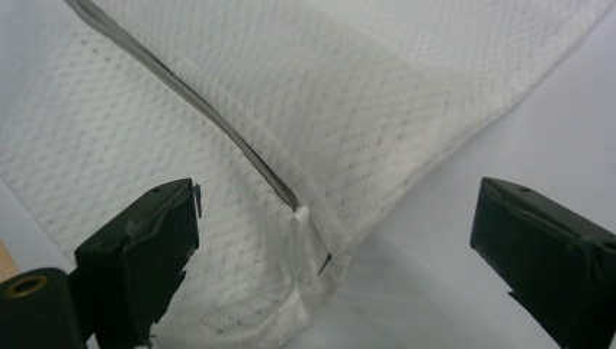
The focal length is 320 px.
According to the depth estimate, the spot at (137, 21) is 0.190 metres from the camera.
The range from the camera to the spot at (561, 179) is 0.155 metres.
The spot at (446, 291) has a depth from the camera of 0.134 metres.
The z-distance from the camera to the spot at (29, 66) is 0.178 metres.
